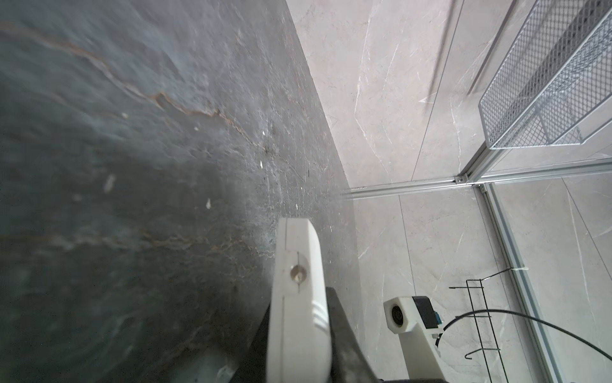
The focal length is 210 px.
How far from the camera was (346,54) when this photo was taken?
35.3cm

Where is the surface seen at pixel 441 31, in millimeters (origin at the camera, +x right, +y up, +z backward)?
(206, 213, -324)

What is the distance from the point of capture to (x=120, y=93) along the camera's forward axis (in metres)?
0.068

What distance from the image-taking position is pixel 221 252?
0.337 feet

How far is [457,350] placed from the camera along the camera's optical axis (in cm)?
64.8

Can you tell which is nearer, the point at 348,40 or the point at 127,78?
the point at 127,78

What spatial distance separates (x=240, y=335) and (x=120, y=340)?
6.1 cm

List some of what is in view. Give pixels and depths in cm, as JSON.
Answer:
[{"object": "remote control", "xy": [298, 272], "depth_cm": 6.9}]

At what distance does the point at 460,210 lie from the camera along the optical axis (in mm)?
776

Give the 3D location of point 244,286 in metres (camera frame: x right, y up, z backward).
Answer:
(-0.034, -0.054, -0.117)

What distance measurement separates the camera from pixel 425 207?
81.7 centimetres

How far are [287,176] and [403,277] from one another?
74.6cm

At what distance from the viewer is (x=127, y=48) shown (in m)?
0.072

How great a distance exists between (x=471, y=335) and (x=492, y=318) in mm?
82

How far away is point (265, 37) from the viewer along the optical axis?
18.4cm

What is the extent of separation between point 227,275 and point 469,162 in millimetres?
834

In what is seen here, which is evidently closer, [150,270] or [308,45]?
[150,270]
